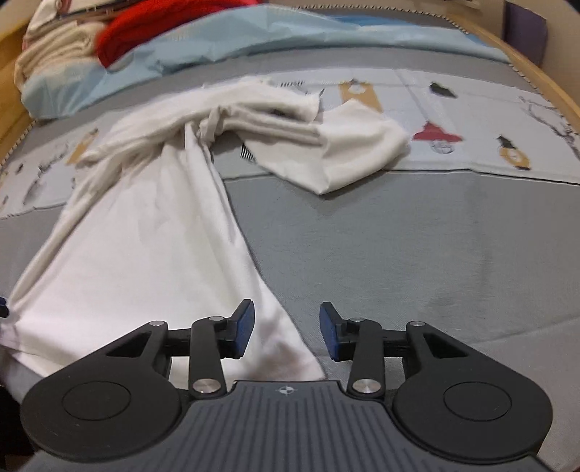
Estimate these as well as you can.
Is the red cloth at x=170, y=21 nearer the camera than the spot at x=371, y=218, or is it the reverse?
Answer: spot at x=371, y=218
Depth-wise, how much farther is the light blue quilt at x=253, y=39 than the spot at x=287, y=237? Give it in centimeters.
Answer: 28.4
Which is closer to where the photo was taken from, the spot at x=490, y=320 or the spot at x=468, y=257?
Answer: spot at x=490, y=320
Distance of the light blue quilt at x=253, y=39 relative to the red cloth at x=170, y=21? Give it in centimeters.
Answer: 29.5
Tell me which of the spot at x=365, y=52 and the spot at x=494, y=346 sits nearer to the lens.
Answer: spot at x=494, y=346
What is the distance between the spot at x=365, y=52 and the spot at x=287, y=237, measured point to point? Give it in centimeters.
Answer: 54.1
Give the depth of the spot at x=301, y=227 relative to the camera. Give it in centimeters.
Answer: 26.7
